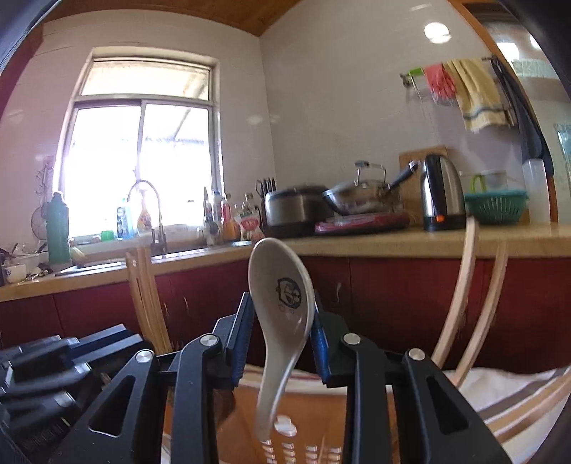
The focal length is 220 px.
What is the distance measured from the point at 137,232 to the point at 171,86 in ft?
3.760

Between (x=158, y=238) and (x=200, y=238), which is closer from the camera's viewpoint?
(x=158, y=238)

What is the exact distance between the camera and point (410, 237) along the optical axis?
1.510 ft

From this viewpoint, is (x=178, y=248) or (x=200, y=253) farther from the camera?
(x=178, y=248)

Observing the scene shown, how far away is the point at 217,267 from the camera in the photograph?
69.6 centimetres

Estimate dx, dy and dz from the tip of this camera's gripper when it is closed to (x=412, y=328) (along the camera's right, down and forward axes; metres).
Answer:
(0.318, 0.164, 0.294)

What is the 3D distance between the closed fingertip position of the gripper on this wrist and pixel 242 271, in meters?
0.644

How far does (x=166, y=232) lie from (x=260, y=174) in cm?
77.8

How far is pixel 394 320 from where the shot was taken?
464 millimetres

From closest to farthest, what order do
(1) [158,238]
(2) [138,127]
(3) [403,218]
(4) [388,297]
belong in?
1. (4) [388,297]
2. (3) [403,218]
3. (1) [158,238]
4. (2) [138,127]

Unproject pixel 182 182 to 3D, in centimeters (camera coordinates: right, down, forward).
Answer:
(-61.7, -40.0, 127.3)

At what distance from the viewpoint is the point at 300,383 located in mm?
304

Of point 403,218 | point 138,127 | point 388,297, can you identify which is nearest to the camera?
point 388,297

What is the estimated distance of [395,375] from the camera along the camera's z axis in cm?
5.7

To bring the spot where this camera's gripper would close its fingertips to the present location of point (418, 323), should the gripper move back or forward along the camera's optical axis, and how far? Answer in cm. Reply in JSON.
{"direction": "forward", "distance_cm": 28.1}

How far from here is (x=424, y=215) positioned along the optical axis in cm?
54.4

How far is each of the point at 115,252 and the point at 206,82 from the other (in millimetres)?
1478

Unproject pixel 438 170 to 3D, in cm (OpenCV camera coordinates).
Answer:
(43.6, -20.2, 45.2)

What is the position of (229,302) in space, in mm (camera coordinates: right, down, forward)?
(-168, 197, 721)

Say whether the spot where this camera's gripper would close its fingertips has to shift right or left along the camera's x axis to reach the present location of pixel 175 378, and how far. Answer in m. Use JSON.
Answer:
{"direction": "left", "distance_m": 0.037}

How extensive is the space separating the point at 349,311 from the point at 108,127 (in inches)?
64.40

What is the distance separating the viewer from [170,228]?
1156mm

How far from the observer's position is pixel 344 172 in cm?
115.8

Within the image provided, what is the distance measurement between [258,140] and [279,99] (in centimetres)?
39.9

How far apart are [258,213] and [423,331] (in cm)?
95.0

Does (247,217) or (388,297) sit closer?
(388,297)

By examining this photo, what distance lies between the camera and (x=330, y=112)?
1.142 m
